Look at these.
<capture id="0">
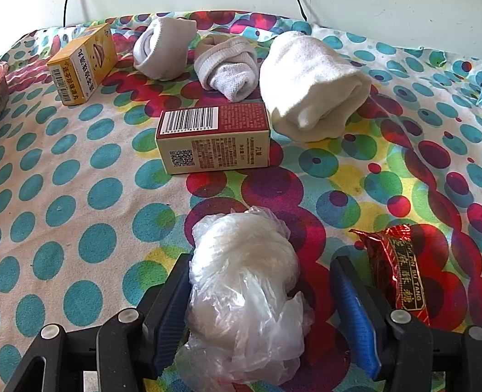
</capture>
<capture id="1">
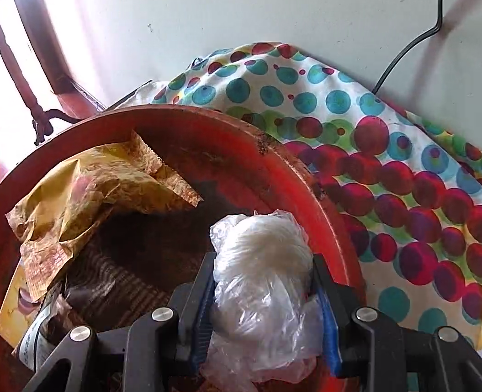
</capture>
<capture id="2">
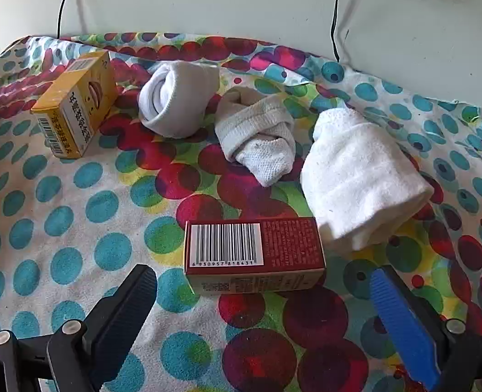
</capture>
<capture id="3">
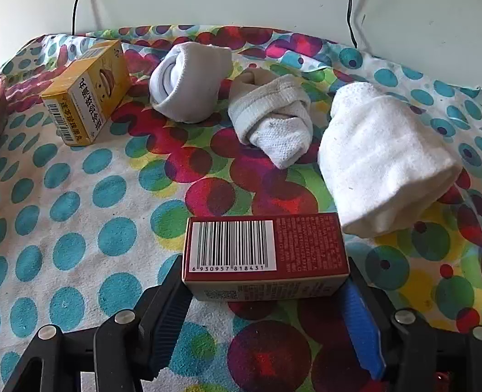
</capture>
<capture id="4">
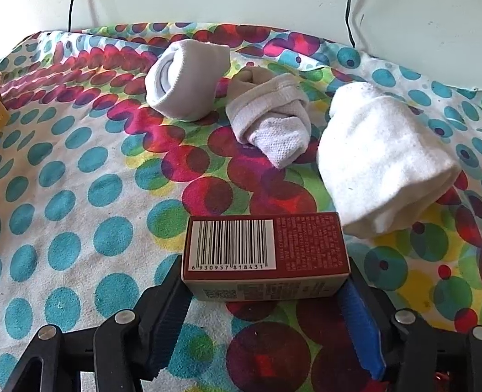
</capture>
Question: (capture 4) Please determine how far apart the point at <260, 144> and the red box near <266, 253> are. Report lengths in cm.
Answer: I get 8 centimetres.

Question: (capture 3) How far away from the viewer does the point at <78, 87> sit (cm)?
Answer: It's about 17 centimetres away.

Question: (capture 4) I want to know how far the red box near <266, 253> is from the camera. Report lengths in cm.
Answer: It's roughly 10 centimetres from the lens.

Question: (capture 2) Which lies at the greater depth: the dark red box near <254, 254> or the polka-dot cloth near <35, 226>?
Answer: It would be the polka-dot cloth.

